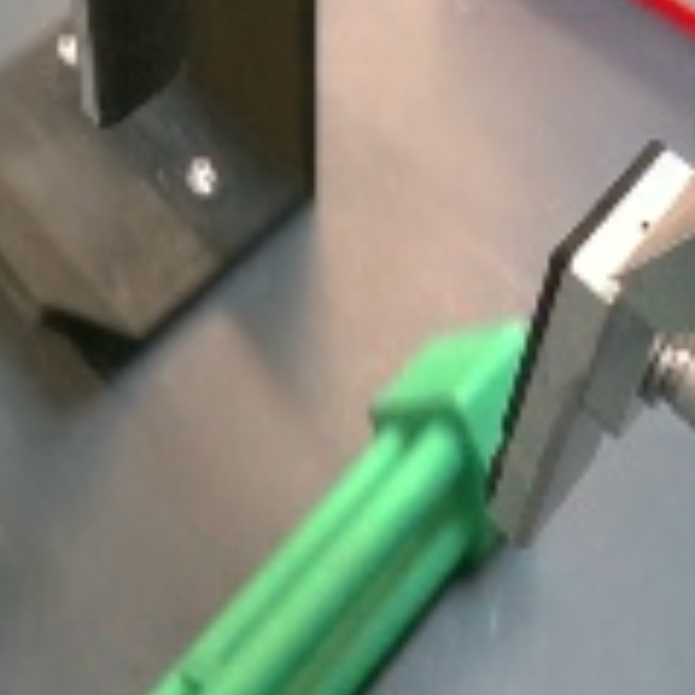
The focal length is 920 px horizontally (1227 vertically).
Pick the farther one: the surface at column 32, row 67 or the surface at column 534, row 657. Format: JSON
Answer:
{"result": "surface at column 32, row 67"}
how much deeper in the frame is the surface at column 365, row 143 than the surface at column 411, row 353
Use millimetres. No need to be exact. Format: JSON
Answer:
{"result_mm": 49}
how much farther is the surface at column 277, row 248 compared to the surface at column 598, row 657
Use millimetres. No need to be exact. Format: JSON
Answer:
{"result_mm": 70}
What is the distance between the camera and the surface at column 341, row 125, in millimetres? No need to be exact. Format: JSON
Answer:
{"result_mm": 334}
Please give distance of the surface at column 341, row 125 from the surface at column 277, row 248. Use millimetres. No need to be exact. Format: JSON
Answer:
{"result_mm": 52}
